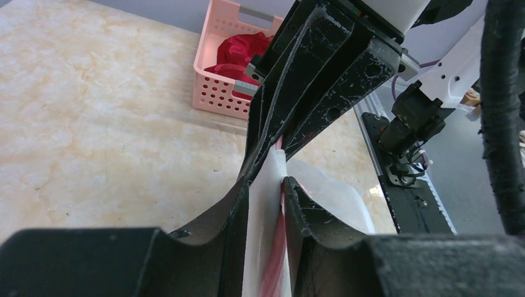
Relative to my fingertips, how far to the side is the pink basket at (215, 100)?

Left by 85 millimetres.

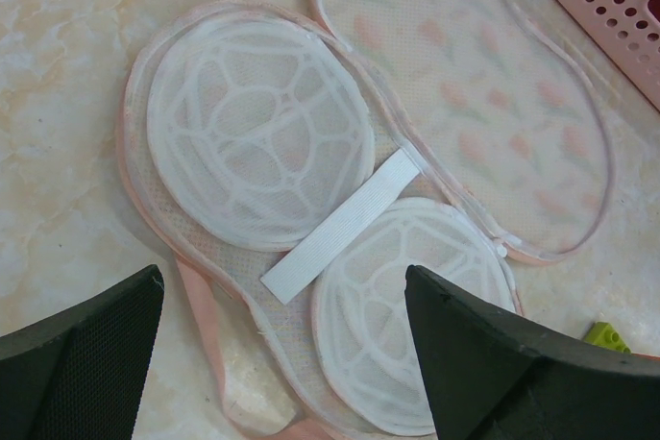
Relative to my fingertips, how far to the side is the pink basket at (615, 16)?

Right by 287 millimetres.

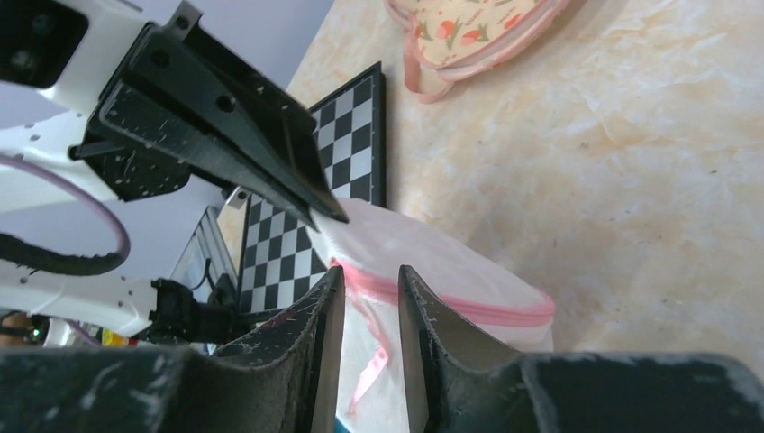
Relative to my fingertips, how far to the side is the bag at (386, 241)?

Right by 6 millimetres.

